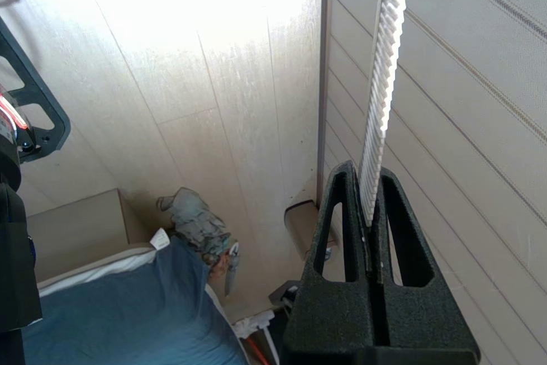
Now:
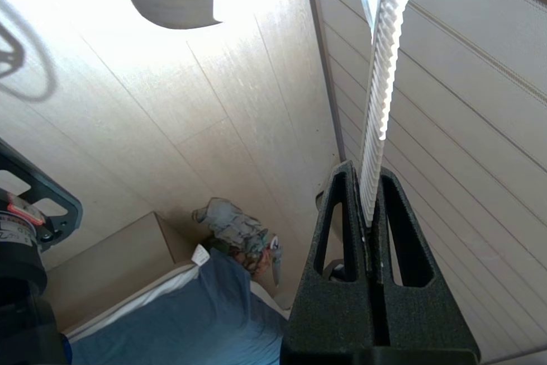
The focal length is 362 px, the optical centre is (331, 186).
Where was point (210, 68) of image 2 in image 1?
[211, 53]
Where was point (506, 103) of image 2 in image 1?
[497, 129]
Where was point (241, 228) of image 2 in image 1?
[204, 226]
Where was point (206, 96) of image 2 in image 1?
[201, 80]
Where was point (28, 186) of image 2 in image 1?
[21, 84]
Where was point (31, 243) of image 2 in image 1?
[12, 140]
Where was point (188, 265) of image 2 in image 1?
[145, 248]
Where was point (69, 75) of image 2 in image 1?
[66, 23]
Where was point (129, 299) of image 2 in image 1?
[71, 273]
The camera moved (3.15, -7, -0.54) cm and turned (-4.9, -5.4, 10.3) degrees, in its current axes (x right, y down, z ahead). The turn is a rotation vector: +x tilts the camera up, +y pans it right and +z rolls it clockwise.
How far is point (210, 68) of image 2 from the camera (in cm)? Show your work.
Match in image 1: (211, 53)
Lens distortion: small
Corrected for the turn = (211, 53) rotated by (4.9, 5.4, -10.3) degrees = (220, 42)
Shift in y = 42 − 68 = -26 px
Pixels from centre = 42 − 186 = -144 px
Depth = (focal length × move down − pixels from centre × move ahead) ÷ shift = (362 × (-7) − (-144) × (-0.54)) ÷ (-26) = (-2534 − 77.76) ÷ (-26) = -2611.76 ÷ (-26) = 100.5 cm
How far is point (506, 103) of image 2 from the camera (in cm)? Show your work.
Match in image 1: (497, 129)
Lens distortion: small
Corrected for the turn = (497, 129) rotated by (4.9, 5.4, -10.3) degrees = (527, 59)
Shift in y = 59 − 103 = -44 px
Pixels from centre = 59 − 186 = -127 px
Depth = (focal length × move down − pixels from centre × move ahead) ÷ shift = (362 × (-7) − (-127) × (-0.54)) ÷ (-44) = (-2534 − 68.58) ÷ (-44) = -2602.58 ÷ (-44) = 59.1 cm
